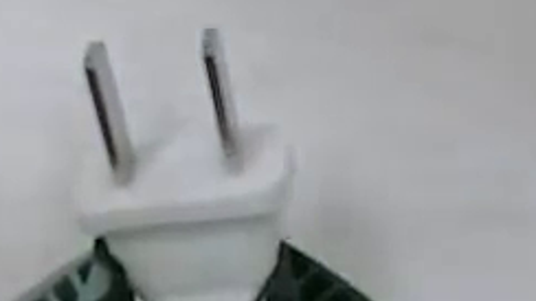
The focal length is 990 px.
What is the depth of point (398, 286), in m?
0.138
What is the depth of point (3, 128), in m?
0.144
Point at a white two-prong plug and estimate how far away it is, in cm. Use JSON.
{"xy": [185, 207], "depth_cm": 11.6}
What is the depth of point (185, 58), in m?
0.135
